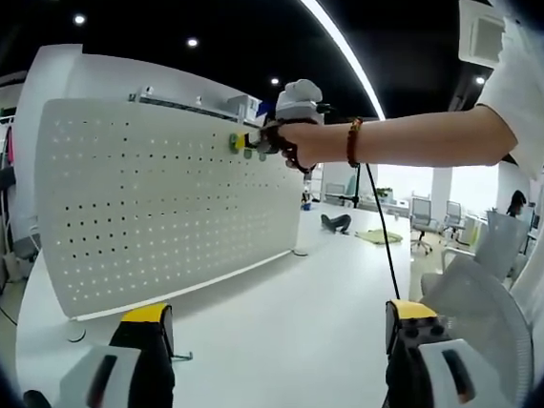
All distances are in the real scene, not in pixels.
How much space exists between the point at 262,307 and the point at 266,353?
12.5cm

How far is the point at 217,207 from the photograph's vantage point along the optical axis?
42.6 cm

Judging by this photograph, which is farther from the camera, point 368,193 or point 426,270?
point 368,193

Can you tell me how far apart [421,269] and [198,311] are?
296.5 centimetres

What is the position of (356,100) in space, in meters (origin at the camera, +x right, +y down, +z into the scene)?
(1.887, -2.357, 3.849)

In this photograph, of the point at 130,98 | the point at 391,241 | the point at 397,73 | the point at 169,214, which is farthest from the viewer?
the point at 397,73

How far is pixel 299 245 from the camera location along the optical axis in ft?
2.55

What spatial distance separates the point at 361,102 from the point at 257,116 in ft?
8.19

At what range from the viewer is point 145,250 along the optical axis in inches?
12.12

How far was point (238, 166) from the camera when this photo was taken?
45.3 cm

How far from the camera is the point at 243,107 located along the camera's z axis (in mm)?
2744

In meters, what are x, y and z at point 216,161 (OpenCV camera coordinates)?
(-0.117, -0.089, 0.405)

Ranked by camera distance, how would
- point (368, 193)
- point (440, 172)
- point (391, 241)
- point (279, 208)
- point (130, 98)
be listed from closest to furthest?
1. point (279, 208)
2. point (391, 241)
3. point (130, 98)
4. point (368, 193)
5. point (440, 172)

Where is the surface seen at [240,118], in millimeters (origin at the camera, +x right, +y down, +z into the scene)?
(-446, -1225, 2695)

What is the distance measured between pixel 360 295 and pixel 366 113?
17.105 feet

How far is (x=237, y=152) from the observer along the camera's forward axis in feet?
1.46

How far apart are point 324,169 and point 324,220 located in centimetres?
443.8

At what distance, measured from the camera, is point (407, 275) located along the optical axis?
518 millimetres

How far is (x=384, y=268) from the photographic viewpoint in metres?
0.58

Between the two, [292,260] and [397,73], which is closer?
[292,260]

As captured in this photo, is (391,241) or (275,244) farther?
(391,241)

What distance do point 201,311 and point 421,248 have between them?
13.424ft

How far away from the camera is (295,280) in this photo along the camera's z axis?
0.49 metres
